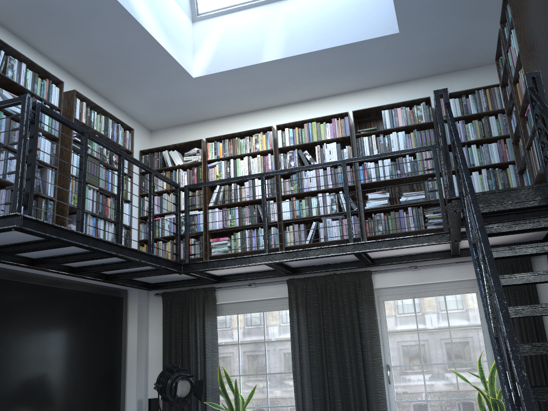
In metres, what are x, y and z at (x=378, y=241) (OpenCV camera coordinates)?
(0.95, 0.33, 4.92)

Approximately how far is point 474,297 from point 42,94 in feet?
15.1

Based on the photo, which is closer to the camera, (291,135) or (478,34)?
(478,34)

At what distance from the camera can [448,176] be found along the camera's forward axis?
3.74 m

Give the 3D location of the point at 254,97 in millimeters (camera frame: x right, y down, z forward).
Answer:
(-228, -1285, 6391)

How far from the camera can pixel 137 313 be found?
6285 mm

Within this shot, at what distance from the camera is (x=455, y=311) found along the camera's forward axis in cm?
558

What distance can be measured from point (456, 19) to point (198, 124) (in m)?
3.38

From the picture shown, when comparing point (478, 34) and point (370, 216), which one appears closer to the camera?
point (478, 34)

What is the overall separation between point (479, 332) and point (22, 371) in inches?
169

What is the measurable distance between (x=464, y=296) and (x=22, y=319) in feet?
13.9

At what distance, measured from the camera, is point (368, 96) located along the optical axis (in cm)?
631

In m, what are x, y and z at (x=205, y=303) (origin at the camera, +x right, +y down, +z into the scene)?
(-0.79, 1.13, 6.24)

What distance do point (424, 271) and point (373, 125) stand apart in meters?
1.75

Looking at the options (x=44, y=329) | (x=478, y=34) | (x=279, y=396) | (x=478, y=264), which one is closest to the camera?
(x=478, y=264)

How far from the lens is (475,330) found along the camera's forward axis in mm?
5472

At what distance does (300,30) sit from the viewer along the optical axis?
5.60 metres

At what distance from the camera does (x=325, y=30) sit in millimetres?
5508

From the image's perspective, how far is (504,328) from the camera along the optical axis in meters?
1.85

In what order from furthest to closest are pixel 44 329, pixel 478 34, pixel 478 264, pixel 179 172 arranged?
pixel 179 172, pixel 478 34, pixel 44 329, pixel 478 264

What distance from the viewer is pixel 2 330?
4.55m

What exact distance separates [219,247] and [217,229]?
0.66 ft

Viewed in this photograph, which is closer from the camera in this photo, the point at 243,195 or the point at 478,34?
the point at 478,34
